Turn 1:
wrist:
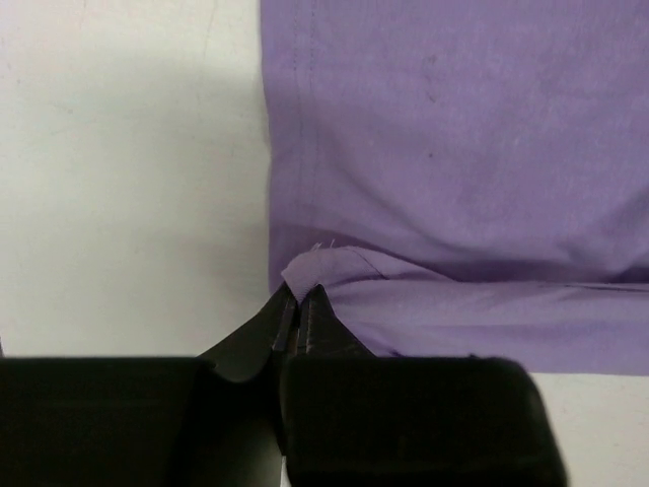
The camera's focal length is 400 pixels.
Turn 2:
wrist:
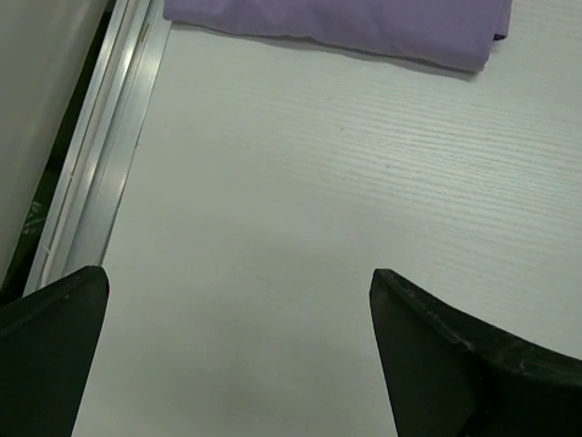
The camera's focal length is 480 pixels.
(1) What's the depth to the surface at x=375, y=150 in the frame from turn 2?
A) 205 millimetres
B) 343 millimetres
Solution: B)
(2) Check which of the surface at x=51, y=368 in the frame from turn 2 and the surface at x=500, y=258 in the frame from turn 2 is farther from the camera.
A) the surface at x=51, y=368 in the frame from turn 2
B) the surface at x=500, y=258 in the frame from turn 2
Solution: B)
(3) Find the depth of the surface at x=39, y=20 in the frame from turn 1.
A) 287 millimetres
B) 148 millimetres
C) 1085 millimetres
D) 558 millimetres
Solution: B)
